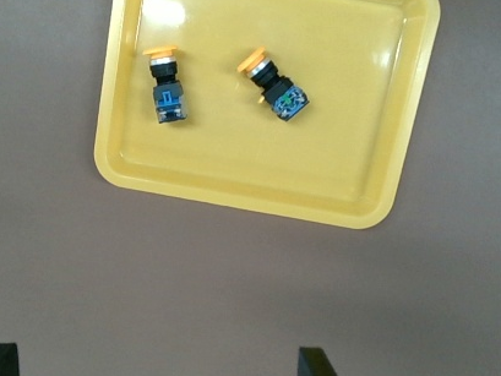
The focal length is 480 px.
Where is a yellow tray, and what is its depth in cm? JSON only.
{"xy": [350, 32], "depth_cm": 51.1}
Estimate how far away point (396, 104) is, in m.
0.51
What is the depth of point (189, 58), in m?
0.53
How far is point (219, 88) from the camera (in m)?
0.53
